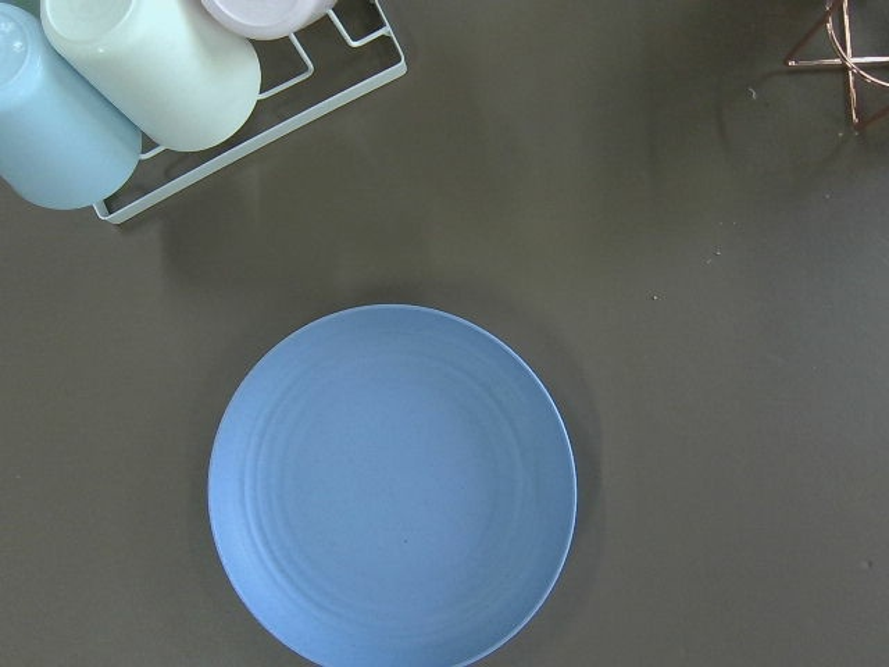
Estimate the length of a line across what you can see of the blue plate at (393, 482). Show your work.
True size ~ 22.5 cm
Edge pixels: (209, 486), (575, 486)
Size in pixels = 575 - 209 = 366 px
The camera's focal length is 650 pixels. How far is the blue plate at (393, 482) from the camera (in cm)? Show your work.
Distance = focal length * true size / size in pixels = 650 * 22.5 / 366 = 40.0 cm
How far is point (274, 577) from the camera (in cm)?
40.8
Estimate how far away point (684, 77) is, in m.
0.42
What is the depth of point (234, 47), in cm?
31.9
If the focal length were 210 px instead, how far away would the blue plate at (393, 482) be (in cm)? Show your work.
Distance = focal length * true size / size in pixels = 210 * 22.5 / 366 = 12.9 cm
